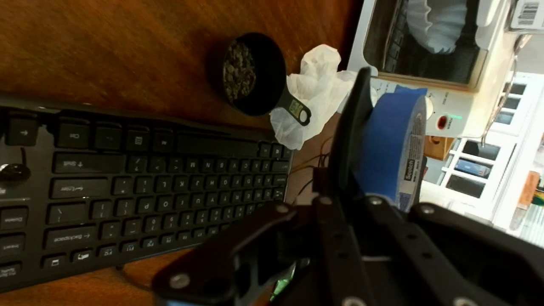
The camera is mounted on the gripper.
Q: distance camera the surface at (231,183)
Round it.
A: The depth is 0.36 metres.
Q: For my depth test, please say which of the surface at (291,62) and the surface at (117,134) is the farther object.
A: The surface at (291,62) is the more distant one.
Q: Depth estimate for the surface at (25,233), please. Round it.
A: Estimated at 0.21 metres.
Q: Estimate depth: the surface at (146,162). Round it.
A: 0.27 metres or so.
